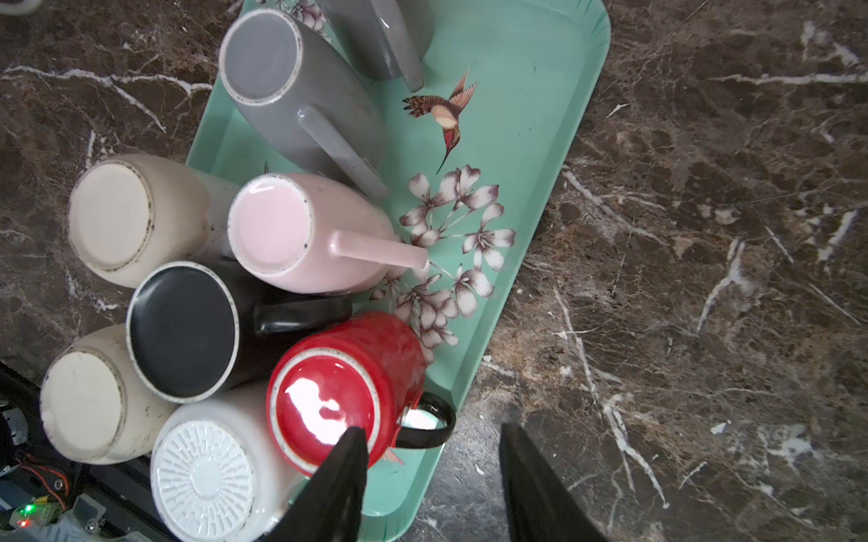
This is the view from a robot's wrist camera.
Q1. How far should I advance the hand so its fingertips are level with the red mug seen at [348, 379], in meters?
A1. 0.066 m.

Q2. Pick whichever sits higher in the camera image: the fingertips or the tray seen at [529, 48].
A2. The tray seen at [529, 48].

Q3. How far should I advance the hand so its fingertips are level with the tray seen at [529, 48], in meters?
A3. 0.234 m.

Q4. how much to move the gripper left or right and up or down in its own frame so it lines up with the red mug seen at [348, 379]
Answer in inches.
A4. Left: 1.9 in; down: 1.7 in.

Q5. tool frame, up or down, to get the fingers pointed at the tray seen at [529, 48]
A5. Up.

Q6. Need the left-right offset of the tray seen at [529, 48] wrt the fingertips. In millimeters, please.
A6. Right: 76 mm.

